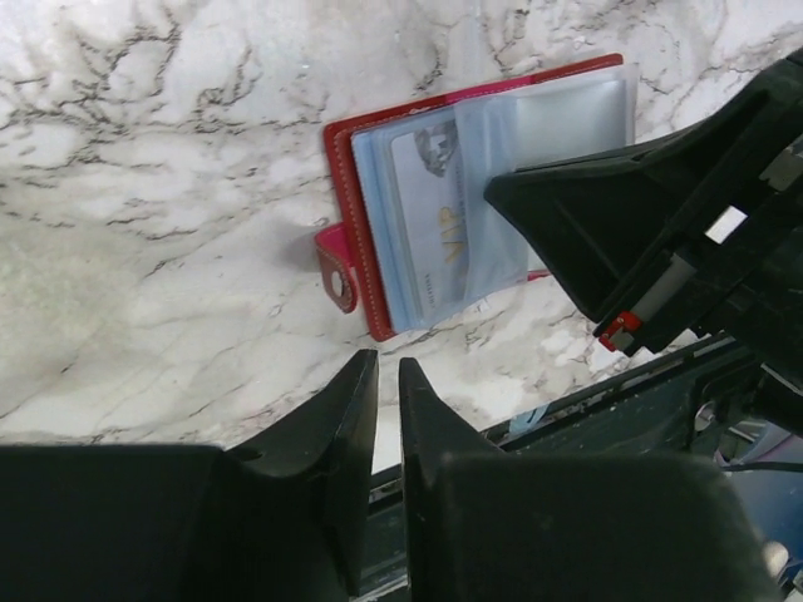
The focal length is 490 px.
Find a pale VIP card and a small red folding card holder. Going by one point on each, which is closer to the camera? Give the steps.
Pale VIP card: pixel (428, 163), depth: about 21.0 cm
Small red folding card holder: pixel (341, 262), depth: about 17.7 cm
Compare the depths: 17.7 < 21.0
Answer: small red folding card holder
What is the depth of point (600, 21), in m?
0.238
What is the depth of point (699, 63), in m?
0.279
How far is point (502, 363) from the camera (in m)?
0.295
